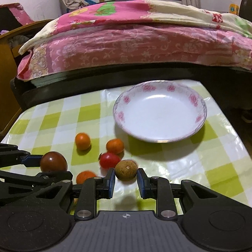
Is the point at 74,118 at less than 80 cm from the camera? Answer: yes
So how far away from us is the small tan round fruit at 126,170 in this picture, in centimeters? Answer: about 13 cm
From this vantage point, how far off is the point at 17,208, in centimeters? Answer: about 4 cm
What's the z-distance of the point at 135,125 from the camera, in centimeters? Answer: about 28 cm
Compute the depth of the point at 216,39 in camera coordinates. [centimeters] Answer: about 30 cm
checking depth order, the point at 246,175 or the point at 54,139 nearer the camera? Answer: the point at 246,175
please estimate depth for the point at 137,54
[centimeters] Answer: about 35 cm
